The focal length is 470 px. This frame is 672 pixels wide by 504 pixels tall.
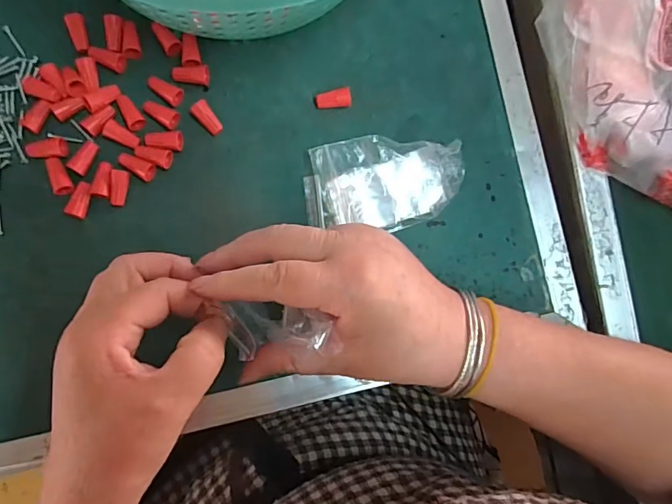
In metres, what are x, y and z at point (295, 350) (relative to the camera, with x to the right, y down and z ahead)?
(-0.021, 0.050, 0.239)

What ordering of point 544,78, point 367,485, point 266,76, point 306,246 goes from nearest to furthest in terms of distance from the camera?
point 306,246, point 367,485, point 266,76, point 544,78

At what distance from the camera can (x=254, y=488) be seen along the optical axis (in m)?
0.340

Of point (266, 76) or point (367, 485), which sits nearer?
point (367, 485)

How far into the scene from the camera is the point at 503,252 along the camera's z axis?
1.092ft

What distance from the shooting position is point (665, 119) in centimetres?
30.4

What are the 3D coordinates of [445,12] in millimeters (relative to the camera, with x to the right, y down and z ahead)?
(78, -172, 345)

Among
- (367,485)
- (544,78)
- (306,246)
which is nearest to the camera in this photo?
(306,246)

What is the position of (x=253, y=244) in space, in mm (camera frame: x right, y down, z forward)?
(-43, -4, 242)

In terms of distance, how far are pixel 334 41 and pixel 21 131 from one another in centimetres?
21.6

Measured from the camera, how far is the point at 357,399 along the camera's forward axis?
415mm

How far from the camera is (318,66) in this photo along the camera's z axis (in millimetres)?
327

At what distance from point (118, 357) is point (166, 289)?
1.56 inches

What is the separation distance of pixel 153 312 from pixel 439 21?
11.07 inches

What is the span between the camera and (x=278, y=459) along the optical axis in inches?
13.84

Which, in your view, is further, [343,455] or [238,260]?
[343,455]

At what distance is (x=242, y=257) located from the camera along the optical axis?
24.4 centimetres

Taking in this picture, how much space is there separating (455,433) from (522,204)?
216 millimetres

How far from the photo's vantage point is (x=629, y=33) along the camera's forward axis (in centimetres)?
29.3

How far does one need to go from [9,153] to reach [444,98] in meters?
0.294

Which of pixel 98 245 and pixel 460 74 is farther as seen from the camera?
pixel 460 74

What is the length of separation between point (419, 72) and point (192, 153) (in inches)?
6.68

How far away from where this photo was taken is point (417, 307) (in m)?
0.236
